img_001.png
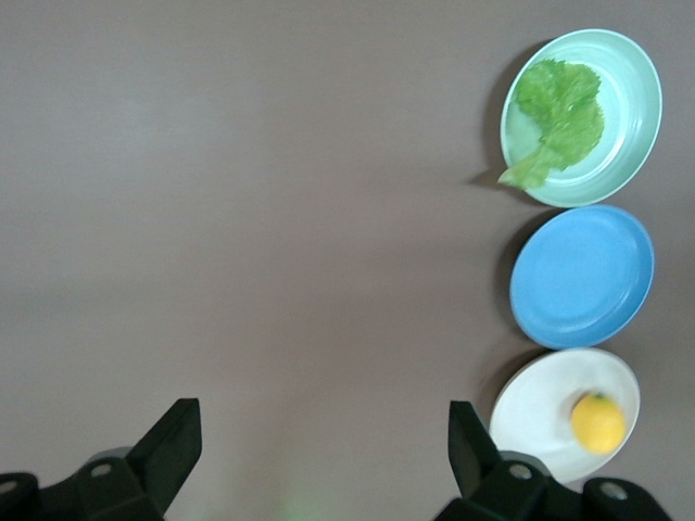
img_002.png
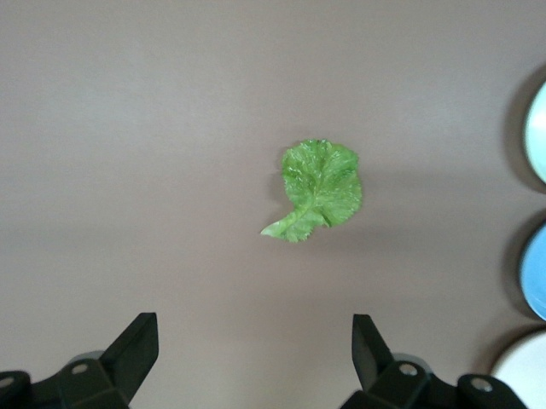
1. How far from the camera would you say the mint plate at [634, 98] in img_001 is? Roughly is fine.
Approximately 498 millimetres.
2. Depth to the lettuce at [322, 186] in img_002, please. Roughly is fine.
Approximately 465 millimetres.
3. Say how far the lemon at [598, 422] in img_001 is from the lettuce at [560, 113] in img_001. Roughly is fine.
Around 422 millimetres, point to point.
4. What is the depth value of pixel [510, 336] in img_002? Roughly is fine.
It's roughly 536 millimetres from the lens.
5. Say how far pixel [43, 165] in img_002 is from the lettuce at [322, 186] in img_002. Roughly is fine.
Roughly 392 millimetres in a straight line.
